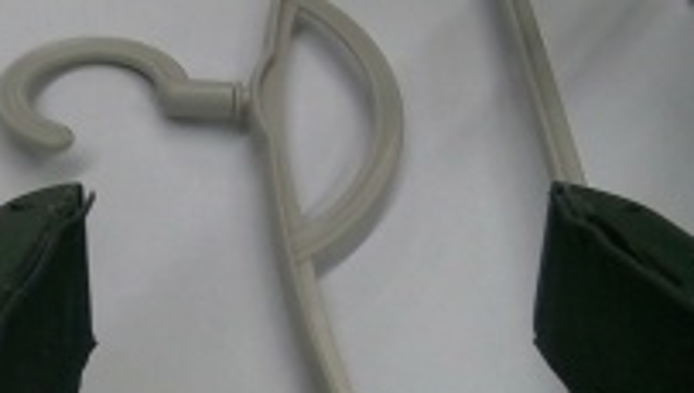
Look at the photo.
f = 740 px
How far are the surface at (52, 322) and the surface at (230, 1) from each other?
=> 225 millimeters
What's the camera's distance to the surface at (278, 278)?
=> 218 millimeters
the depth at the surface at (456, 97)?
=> 278 millimeters
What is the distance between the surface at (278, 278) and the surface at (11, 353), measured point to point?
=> 150 millimeters
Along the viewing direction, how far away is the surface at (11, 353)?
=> 69 millimeters
